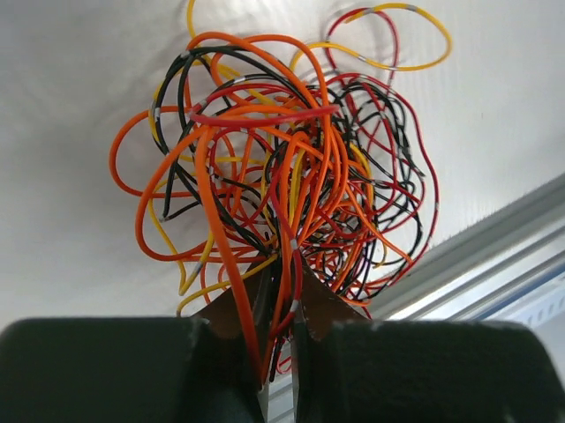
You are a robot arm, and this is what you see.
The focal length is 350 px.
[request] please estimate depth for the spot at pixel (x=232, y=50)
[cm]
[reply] 11.3 cm
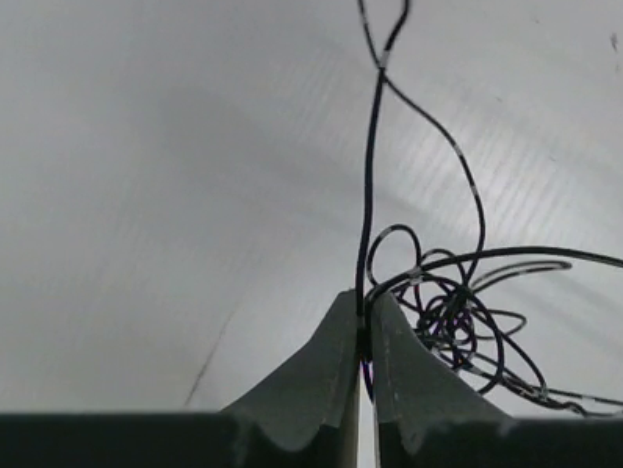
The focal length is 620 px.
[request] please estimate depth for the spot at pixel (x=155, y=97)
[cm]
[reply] 25.2 cm
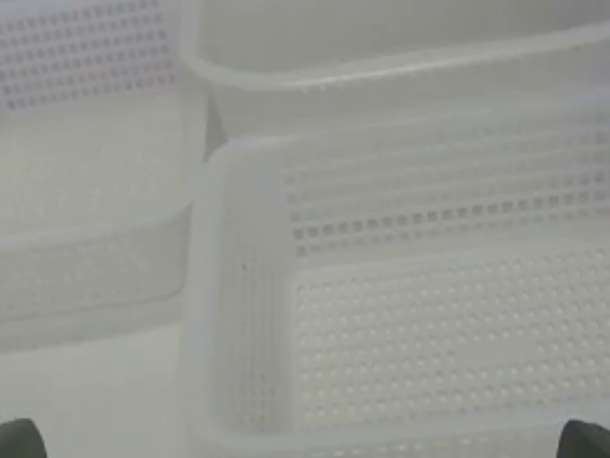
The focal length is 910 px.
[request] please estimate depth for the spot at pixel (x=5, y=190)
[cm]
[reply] 79.8 cm
